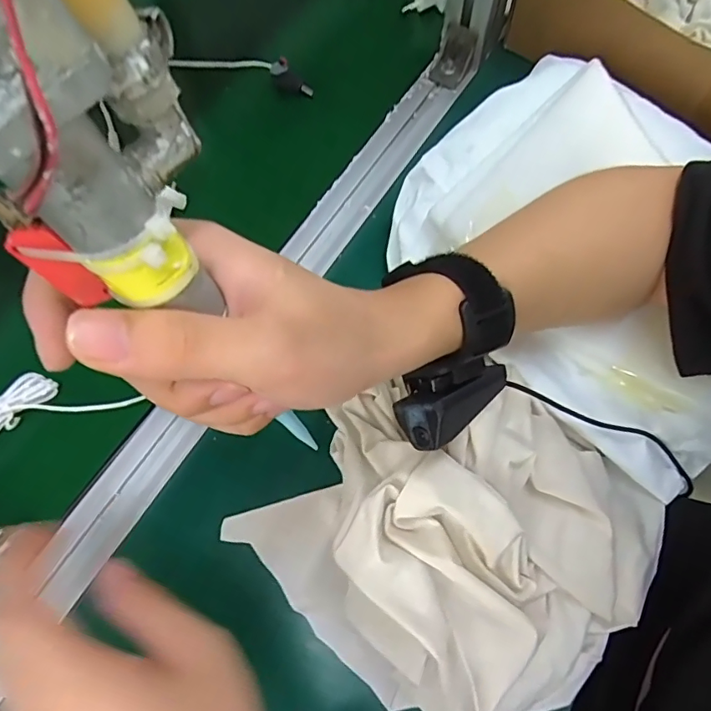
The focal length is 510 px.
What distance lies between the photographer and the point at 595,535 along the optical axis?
300 mm

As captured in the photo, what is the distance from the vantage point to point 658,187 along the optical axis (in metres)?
0.289

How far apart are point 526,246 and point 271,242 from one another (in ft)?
2.435

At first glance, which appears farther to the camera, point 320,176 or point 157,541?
point 320,176

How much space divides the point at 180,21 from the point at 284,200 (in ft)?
0.913

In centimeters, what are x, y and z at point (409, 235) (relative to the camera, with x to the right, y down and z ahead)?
(4.1, -8.7, 38.0)

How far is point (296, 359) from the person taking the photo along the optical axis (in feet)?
0.560

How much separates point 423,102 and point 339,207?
0.449 ft

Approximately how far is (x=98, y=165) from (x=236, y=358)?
61 millimetres

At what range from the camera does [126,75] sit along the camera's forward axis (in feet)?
0.419

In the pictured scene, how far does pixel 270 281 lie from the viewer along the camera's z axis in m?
0.181

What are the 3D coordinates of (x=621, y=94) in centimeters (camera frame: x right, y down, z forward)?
(19.7, -19.1, 37.7)

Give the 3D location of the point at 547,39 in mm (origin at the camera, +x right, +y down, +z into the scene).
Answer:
(162, -263, 435)

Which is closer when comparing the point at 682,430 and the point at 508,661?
the point at 508,661

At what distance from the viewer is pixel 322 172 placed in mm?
891

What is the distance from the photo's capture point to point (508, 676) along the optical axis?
0.888ft

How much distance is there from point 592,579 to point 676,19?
439mm

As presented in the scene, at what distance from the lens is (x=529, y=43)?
45.2 cm

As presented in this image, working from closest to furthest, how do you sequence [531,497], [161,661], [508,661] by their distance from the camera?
[161,661]
[508,661]
[531,497]

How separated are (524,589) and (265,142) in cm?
78.6

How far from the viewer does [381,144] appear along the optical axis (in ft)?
1.483

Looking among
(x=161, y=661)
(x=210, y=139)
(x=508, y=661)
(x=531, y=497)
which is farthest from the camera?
(x=210, y=139)

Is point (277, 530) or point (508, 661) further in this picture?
point (277, 530)
